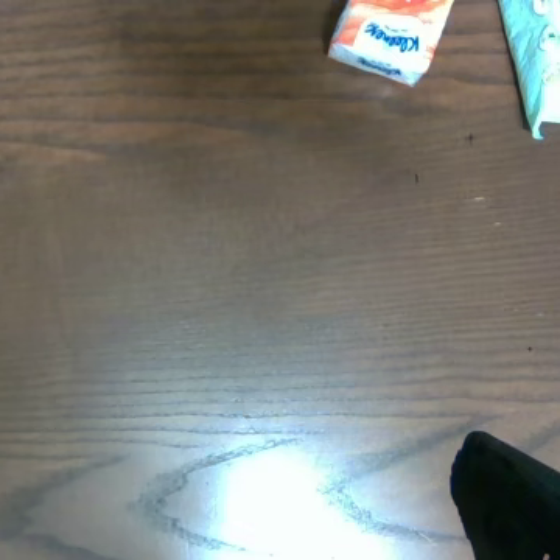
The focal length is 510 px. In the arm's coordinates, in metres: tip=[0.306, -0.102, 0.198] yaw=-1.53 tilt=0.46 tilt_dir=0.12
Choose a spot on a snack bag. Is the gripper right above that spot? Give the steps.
Snack bag: at (386, 36)
Going straight down, the gripper lands at: (221, 338)
Offset right in the picture ≈ 0.086 m
Offset up in the picture ≈ 0.166 m
Picture right, in the arm's axes = (cos(yaw), sin(yaw)) = (cos(-1.53), sin(-1.53)) = (0.041, -0.999)
Picture up, in the arm's axes = (-sin(yaw), cos(yaw)) = (0.999, 0.041)
Move = offset right × picture right + offset up × picture up = 0.086 × (0.041, -0.999) + 0.166 × (0.999, 0.041) = (0.169, -0.079) m
New position = tip + move = (0.306, -0.102) + (0.169, -0.079) = (0.475, -0.181) m
Distance to move = √(0.169² + (-0.079)²) = 0.187 m
Lined up (within 0.02 m)? 0.187 ≥ 0.02, so no
